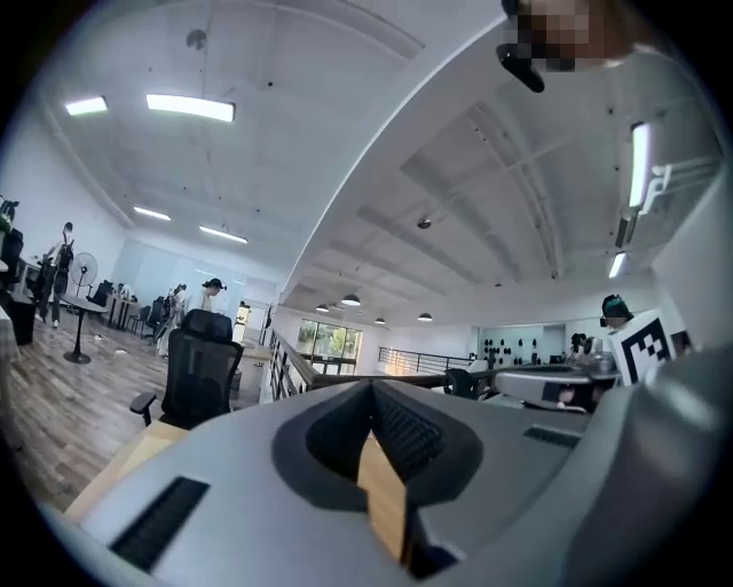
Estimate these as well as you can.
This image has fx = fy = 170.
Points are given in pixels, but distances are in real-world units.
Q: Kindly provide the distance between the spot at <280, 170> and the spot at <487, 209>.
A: 3.74 m
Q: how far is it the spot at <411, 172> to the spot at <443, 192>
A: 0.64 m
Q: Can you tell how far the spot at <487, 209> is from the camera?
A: 2.49 m
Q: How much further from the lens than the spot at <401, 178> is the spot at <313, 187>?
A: 0.46 m
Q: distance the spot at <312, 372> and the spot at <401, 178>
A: 2.89 m
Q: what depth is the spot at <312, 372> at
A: 0.75 m
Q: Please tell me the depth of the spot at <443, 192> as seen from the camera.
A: 2.42 m
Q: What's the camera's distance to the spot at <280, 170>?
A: 2.49 m
